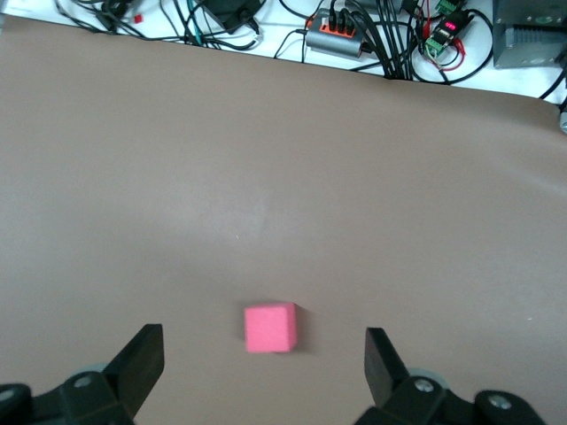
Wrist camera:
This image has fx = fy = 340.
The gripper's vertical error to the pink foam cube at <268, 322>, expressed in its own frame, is 111 millimeters down.
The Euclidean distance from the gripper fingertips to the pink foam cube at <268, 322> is 319 millimeters.
